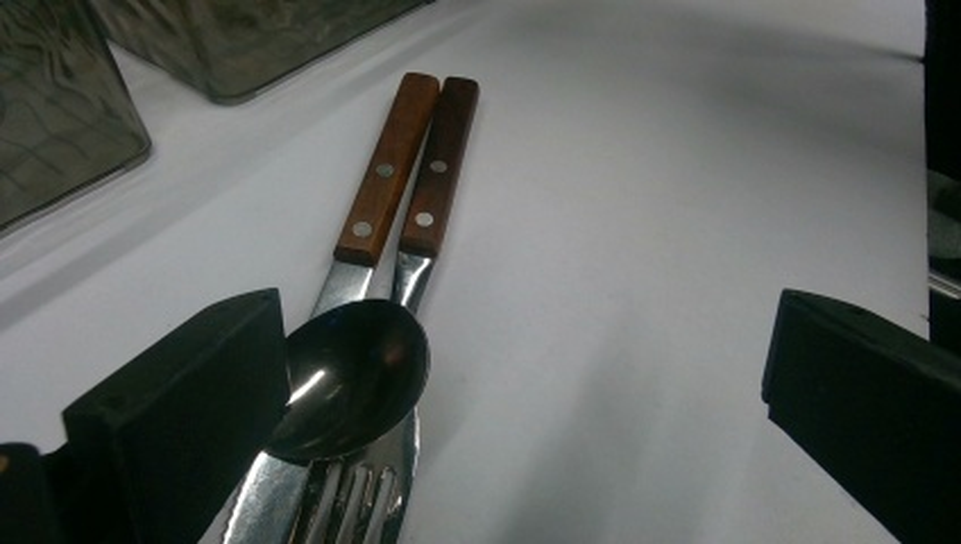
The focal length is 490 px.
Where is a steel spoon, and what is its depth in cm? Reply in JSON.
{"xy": [345, 379], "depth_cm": 11.6}
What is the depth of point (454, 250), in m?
0.168
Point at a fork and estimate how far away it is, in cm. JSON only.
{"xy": [350, 504], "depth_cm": 11.0}
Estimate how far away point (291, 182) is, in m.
0.177
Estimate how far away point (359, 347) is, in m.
0.120
